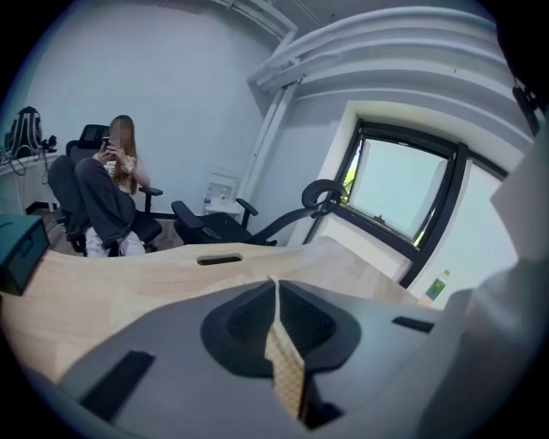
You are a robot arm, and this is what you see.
Operator: What is the distance between the camera and point x=371, y=149 in centimeters?
Robot: 99.4 cm
Operator: What is the distance between the camera and point x=269, y=233 in centimeters?
Robot: 45.8 cm
Operator: What is the distance between the camera and point x=208, y=211 in centimeters?
Robot: 120.4 cm
Operator: What is the distance between the camera and point x=328, y=210 in centimeters?
Robot: 57.0 cm
Operator: What is the distance between the camera and point x=204, y=267 in centimeters?
Robot: 25.3 cm
Operator: What is the distance between the camera and point x=181, y=143 in centimeters?
Robot: 108.8 cm
Operator: What is the depth value of point x=268, y=196 in centimeters?
Robot: 142.0 cm
